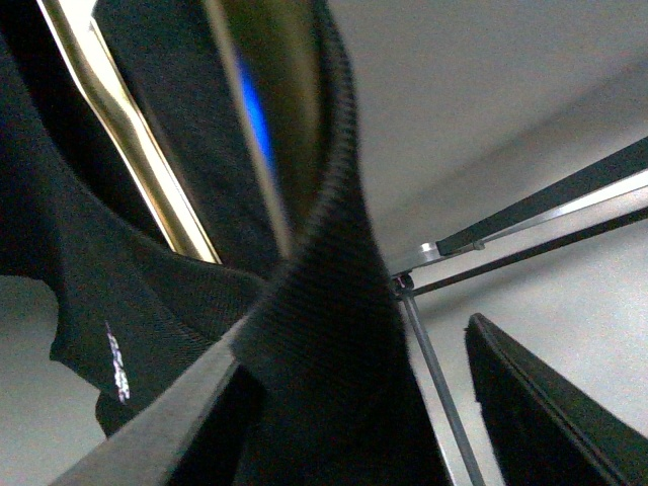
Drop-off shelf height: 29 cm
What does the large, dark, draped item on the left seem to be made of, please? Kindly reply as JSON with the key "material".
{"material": "fabric"}
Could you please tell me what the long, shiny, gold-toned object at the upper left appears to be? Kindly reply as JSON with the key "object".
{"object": "bar"}
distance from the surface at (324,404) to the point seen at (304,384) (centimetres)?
about 0.5 centimeters
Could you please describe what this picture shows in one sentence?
A close-up view shows dark fabric draped near a shiny gold-toned bar, with pale surfaces, a thin metal rod and blurry dark gripper parts around it.
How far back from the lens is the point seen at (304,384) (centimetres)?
about 7.2 centimeters
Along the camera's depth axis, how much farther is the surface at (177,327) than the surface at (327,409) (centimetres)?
about 3.8 centimeters
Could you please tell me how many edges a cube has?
A cube has 12 edges.
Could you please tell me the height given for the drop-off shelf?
The drop-off shelf height is given as 29 cm.
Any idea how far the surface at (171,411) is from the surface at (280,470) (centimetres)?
about 3.1 centimeters
